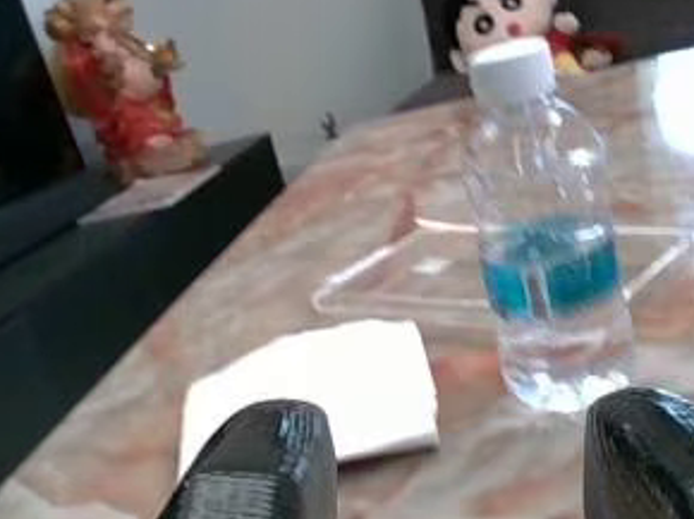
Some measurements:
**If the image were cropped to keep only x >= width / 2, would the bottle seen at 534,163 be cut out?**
No.

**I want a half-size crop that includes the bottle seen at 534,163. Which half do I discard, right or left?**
Left.

